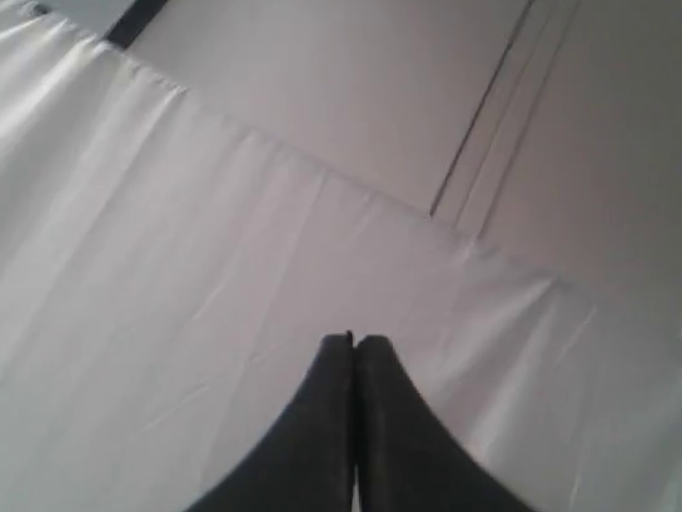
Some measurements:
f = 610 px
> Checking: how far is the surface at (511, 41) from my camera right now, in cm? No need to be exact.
99 cm.
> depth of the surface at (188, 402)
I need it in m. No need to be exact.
0.65 m.
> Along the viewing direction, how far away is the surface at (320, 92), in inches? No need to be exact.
35 in.
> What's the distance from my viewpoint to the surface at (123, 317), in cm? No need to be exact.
66 cm.
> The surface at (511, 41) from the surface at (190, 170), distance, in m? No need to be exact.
0.58 m.
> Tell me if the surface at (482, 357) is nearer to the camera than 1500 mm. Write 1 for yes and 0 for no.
1
